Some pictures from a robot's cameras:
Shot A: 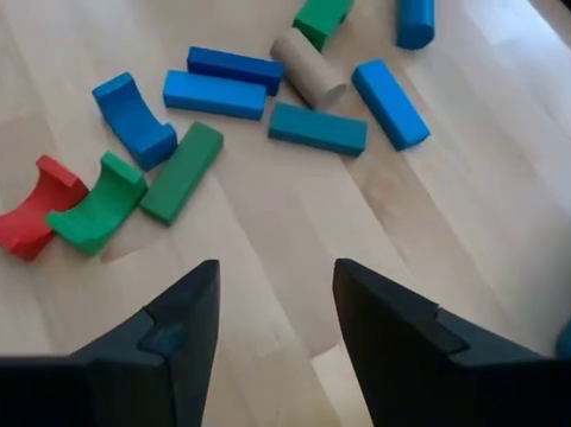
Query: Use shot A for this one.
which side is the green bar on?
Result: Left.
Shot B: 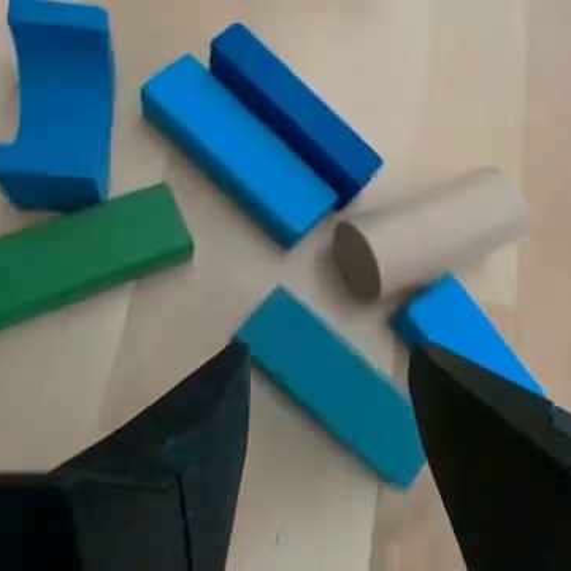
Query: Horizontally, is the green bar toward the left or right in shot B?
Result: Left.
